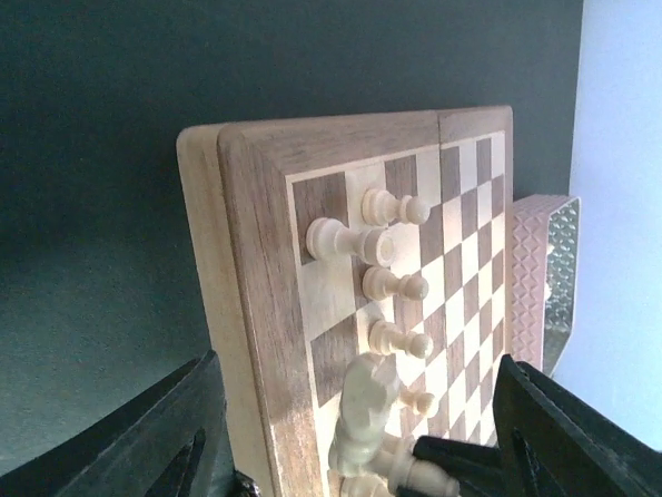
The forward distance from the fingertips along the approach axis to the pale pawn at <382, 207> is 98 millimeters.
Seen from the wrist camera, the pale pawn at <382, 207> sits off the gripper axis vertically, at 1 millimeter up.
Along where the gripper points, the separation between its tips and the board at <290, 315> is 57 millimeters.
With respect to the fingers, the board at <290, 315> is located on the left.
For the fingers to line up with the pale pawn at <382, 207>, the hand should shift 8 millimeters to the right.
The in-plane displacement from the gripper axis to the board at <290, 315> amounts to 26 millimeters to the left and 24 millimeters down.
